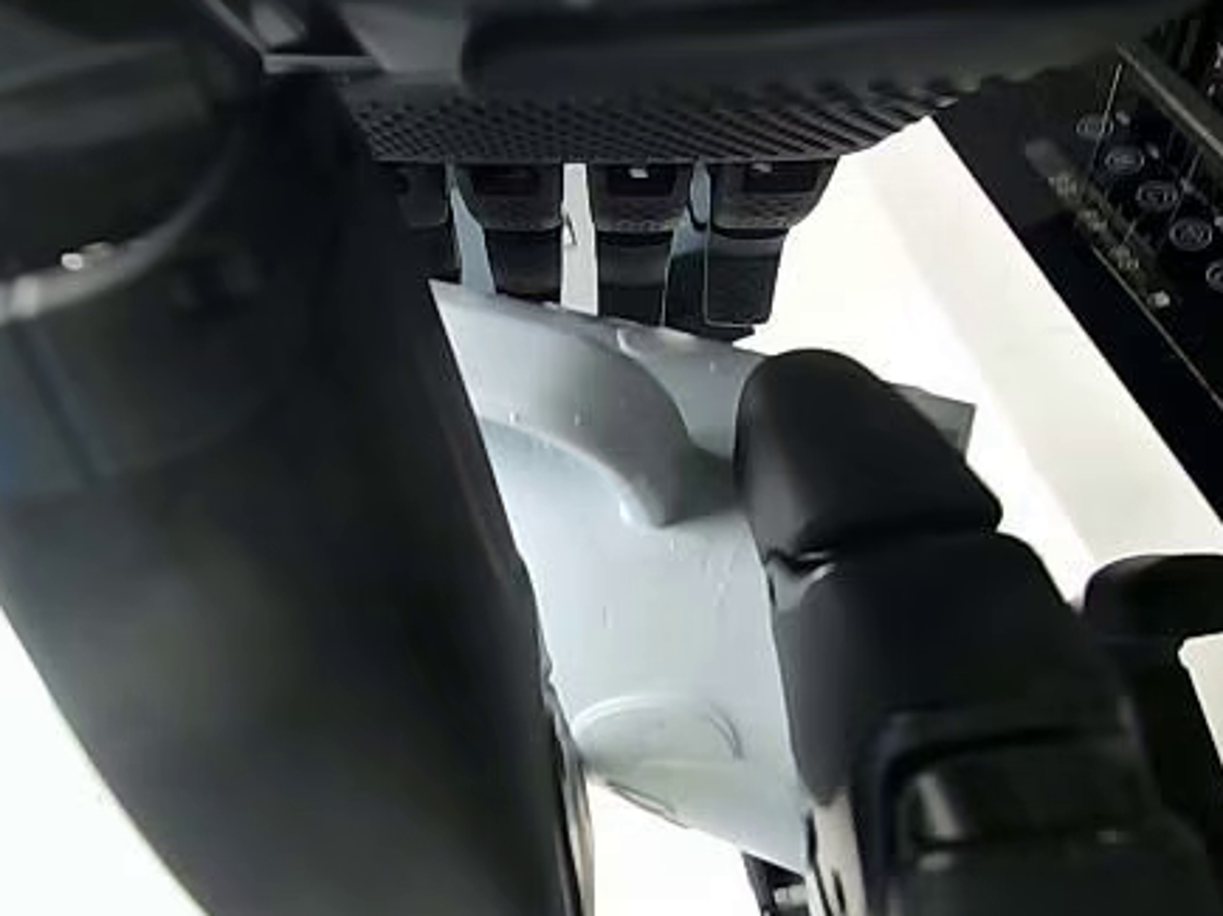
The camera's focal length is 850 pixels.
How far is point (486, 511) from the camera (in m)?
0.067
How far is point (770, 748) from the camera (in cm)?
10.2
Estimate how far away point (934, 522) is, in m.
0.070
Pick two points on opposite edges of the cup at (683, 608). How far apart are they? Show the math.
Actual size: about 7.4 cm
Opposite edges: (595, 320), (760, 856)
Size in the image = sqrt((760 - 595)^2 + (856 - 320)^2) = 561 px
